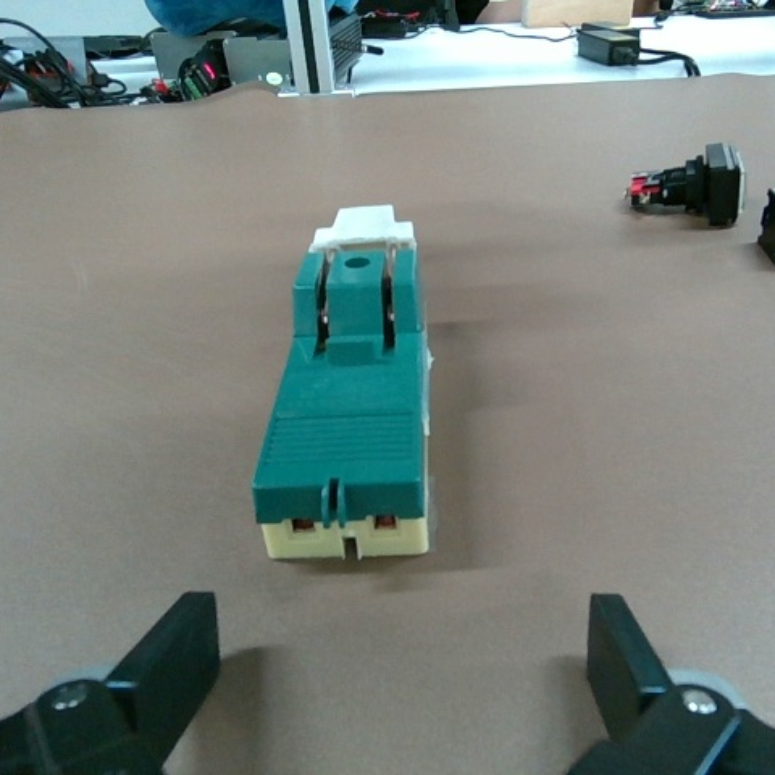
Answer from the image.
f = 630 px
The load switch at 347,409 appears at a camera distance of 0.178 metres.
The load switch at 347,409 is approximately 0.044 metres in width.
